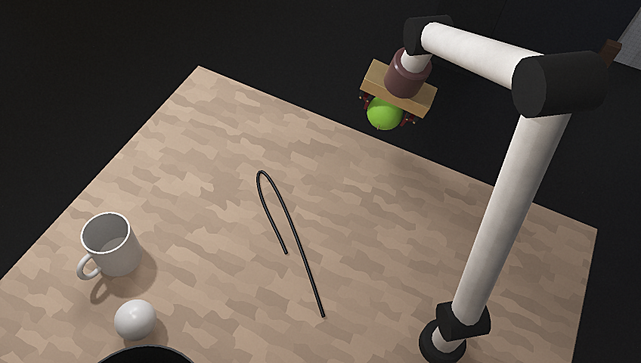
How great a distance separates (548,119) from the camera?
482 mm

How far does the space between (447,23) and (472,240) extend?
17.14 inches

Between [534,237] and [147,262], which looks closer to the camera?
[147,262]

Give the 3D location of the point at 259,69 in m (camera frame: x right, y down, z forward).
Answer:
(-0.305, -0.560, 2.565)

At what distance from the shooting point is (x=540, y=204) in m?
2.211

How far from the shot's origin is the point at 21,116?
230.9cm

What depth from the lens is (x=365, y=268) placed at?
37.65 inches

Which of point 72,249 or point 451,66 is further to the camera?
point 451,66

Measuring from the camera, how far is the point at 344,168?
108.3 cm

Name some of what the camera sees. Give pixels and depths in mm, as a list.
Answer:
- mug (106, 239): 940 mm
- ball (135, 320): 812 mm

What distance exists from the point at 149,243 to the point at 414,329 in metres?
0.510

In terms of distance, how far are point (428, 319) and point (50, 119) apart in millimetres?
2054

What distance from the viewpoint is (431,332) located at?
2.820ft

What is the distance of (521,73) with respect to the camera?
480 millimetres

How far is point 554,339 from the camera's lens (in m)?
0.902

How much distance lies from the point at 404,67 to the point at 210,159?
456 millimetres

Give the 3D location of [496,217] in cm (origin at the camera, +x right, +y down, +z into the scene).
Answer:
(20.2, 4.1, 58.8)

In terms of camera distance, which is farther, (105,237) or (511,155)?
(105,237)
